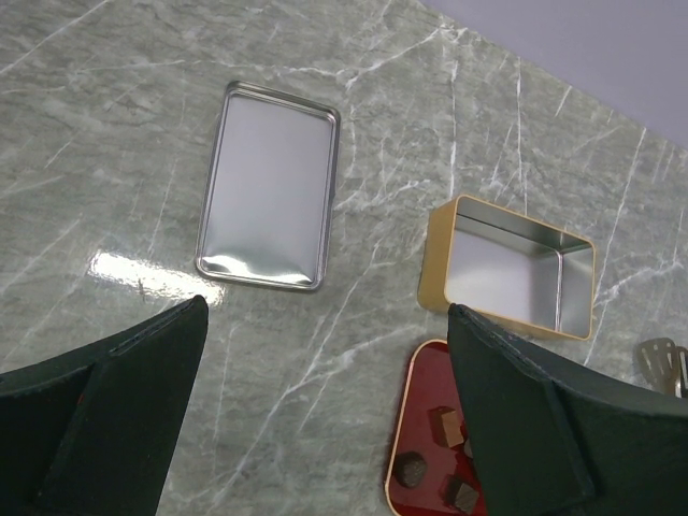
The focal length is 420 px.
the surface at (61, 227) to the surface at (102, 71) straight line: 148 mm
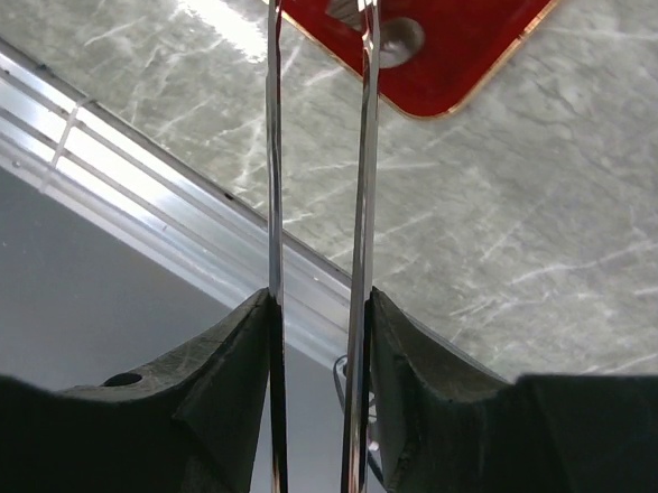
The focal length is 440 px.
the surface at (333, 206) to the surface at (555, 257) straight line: 181 mm
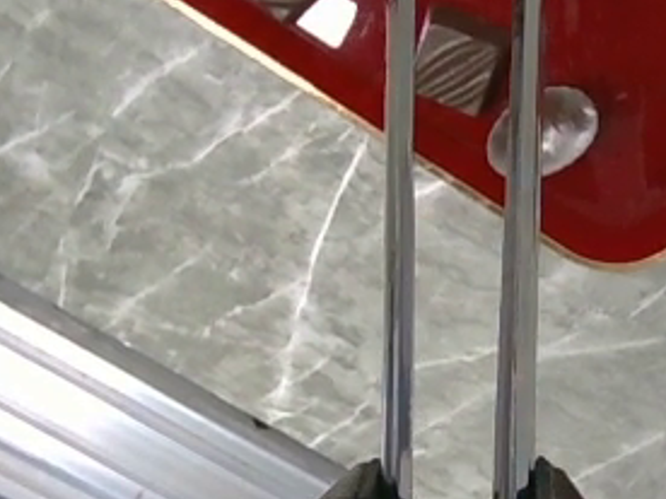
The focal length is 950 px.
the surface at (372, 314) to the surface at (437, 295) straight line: 26 mm
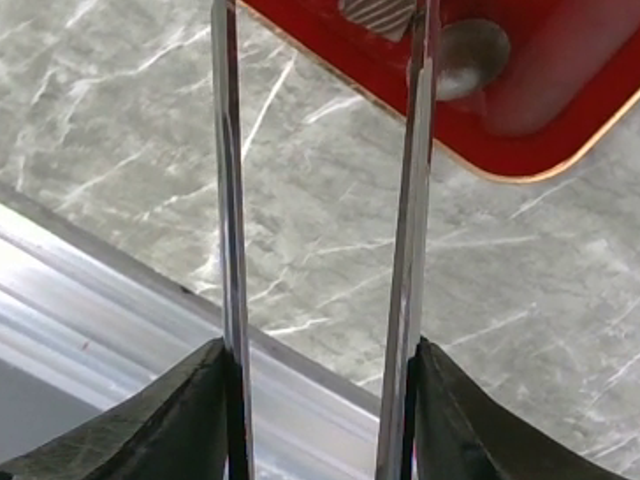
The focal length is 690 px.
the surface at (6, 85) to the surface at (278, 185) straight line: 117 mm
